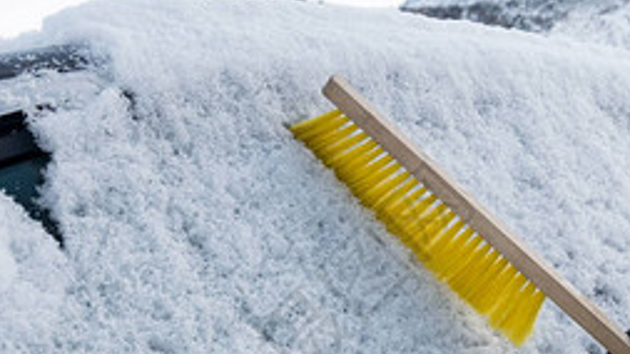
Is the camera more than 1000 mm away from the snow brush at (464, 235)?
no
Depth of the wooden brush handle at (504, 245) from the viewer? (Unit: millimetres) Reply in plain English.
The depth is 741 mm.
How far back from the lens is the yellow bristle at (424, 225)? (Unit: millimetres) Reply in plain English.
I'd estimate 761 mm.
